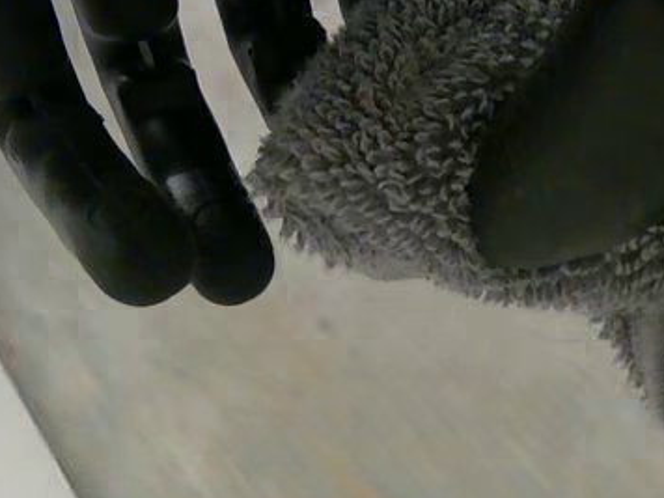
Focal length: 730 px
In the depth comparison of the spot at pixel [28, 407] and the spot at pixel [579, 448], the closer one is the spot at pixel [579, 448].
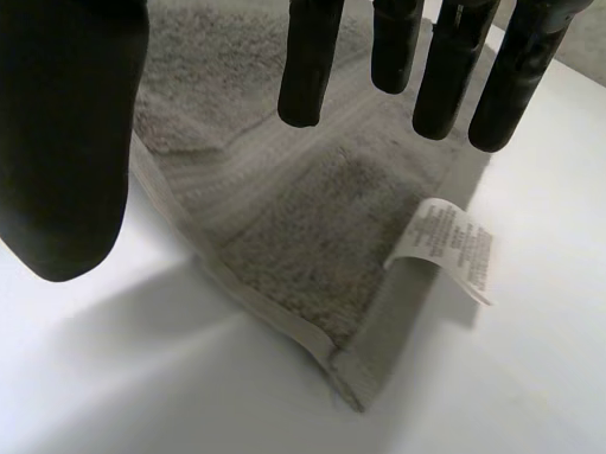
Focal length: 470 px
In the depth comparison of the spot at pixel [584, 85] and the spot at pixel [601, 198], the closer one is the spot at pixel [601, 198].
